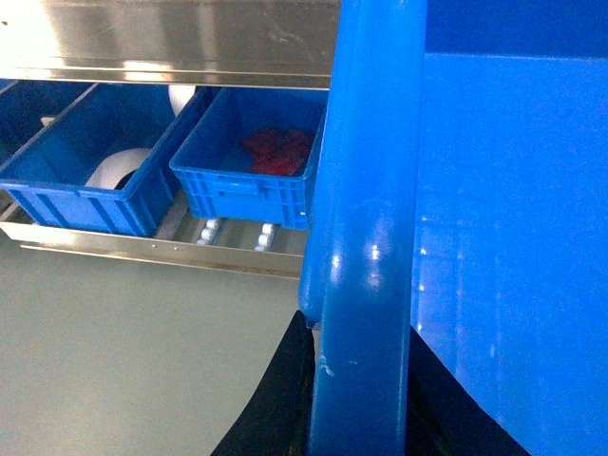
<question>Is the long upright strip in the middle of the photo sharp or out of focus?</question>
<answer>Blurry and out of focus</answer>
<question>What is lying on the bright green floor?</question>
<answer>The floor is grey, not green.</answer>
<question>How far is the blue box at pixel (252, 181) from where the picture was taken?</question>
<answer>I'd estimate 796 millimeters.</answer>
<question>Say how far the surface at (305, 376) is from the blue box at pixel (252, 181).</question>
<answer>746 millimeters</answer>
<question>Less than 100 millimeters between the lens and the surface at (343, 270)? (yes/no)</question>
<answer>yes</answer>
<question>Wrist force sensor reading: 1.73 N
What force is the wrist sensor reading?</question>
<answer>The wrist force sensor reads 1.73 N.</answer>
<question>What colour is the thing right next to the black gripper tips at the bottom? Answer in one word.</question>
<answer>Blue</answer>
